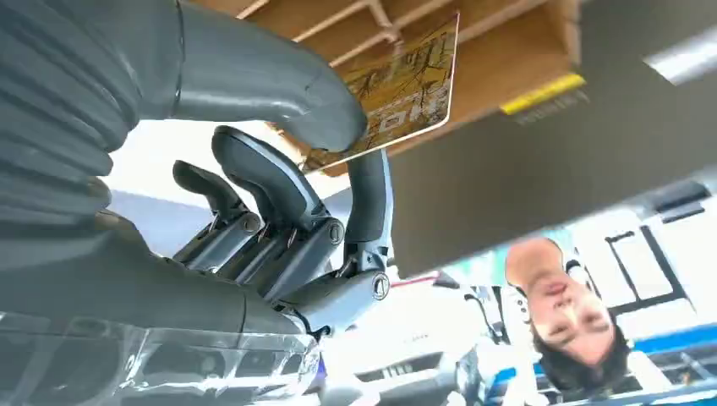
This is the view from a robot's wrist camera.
### Which is at a greater distance from the camera, the surface at <668, 96> or the surface at <539, 319>?
The surface at <539, 319>.

### distance from camera to the surface at <680, 64>? No need to be exact. Don't use digits.
Thirty centimetres.

### Can you tell how far the surface at <587, 294> is from the camera? No need to be exact. Don't use digits.
Seventy-seven centimetres.

### how far away is the surface at <466, 167> from the camera in this shot
No need to be exact. Don't use digits.
Thirty-six centimetres.

### Tell me if the surface at <588, 337> is beyond 200 centimetres from the camera. Write 1 for yes and 0 for no.
0

